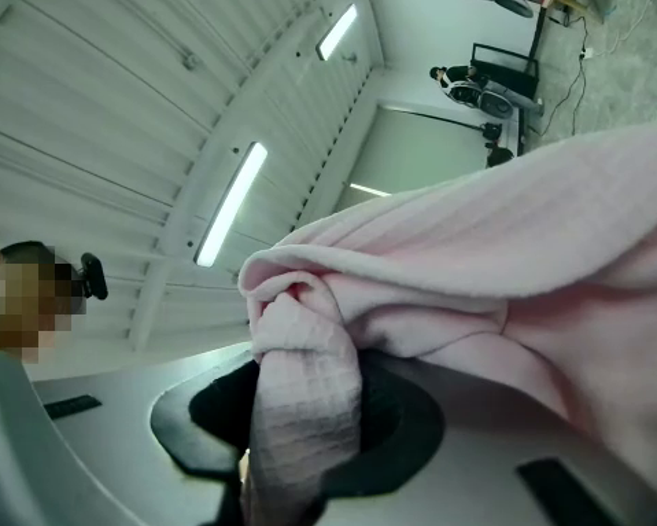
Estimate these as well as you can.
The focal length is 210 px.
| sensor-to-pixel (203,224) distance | 1.93 meters |
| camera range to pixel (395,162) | 3.45 meters |
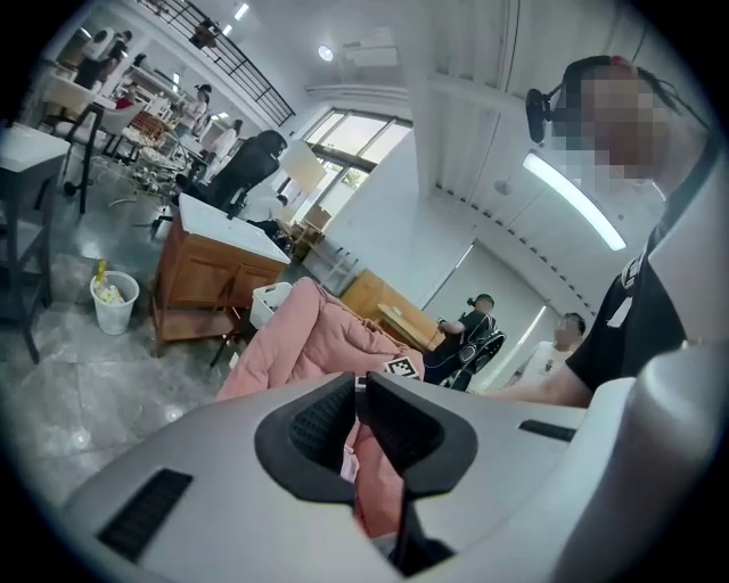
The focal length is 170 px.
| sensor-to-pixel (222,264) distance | 0.67 meters |
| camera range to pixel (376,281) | 3.06 meters |
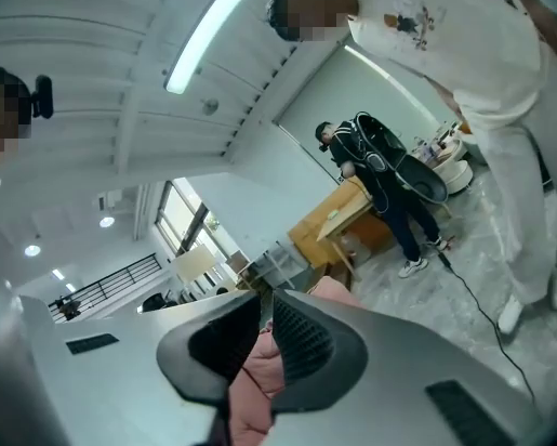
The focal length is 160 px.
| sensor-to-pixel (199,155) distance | 2.60 meters |
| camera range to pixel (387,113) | 2.03 meters |
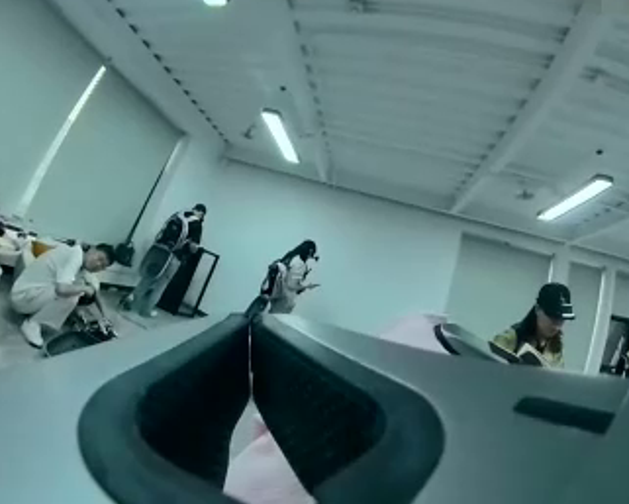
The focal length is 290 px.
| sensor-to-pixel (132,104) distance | 3.20 meters |
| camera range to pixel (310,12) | 1.83 meters |
